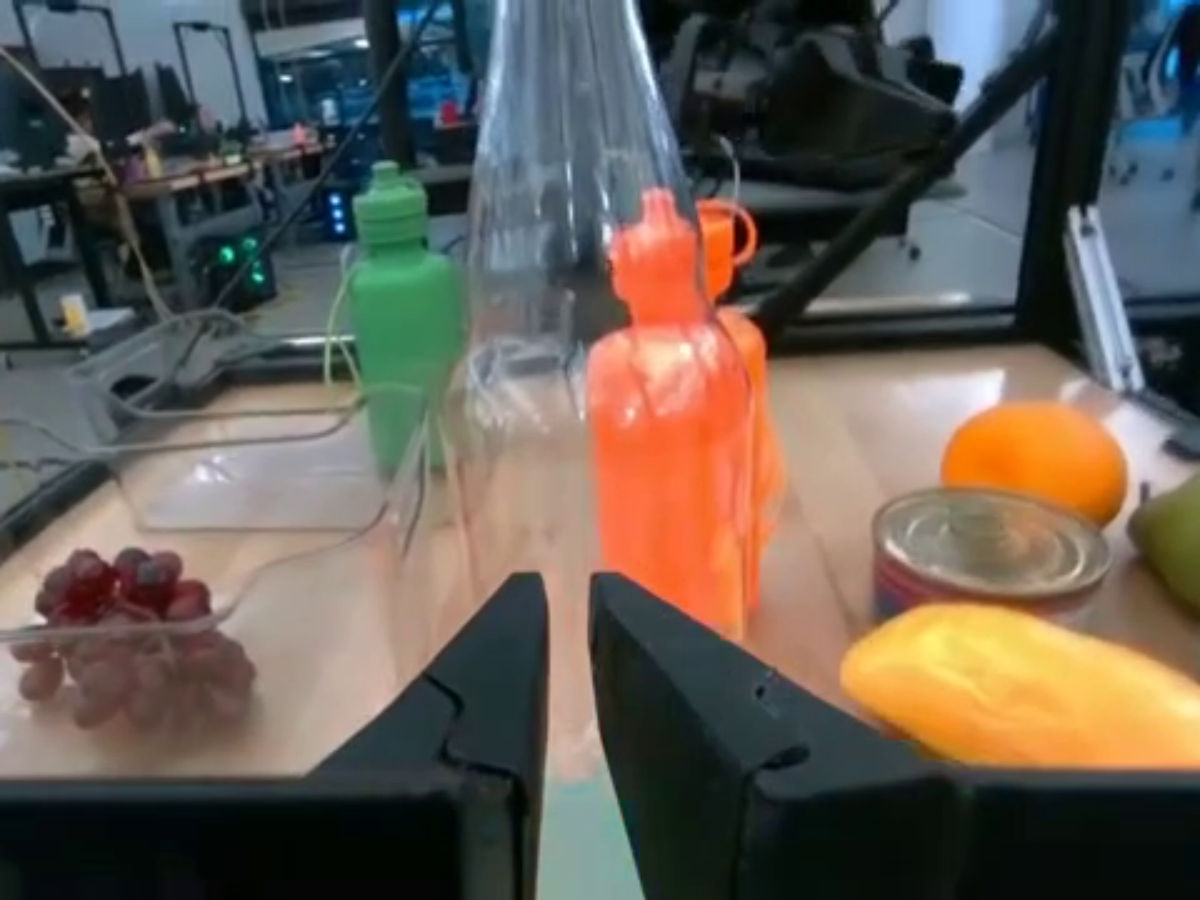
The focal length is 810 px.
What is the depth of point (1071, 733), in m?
0.233
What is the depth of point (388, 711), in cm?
6.9
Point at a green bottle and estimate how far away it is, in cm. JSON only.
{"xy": [406, 286], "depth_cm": 50.2}
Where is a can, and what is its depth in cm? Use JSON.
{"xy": [976, 546], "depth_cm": 33.2}
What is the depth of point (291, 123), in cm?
545.0
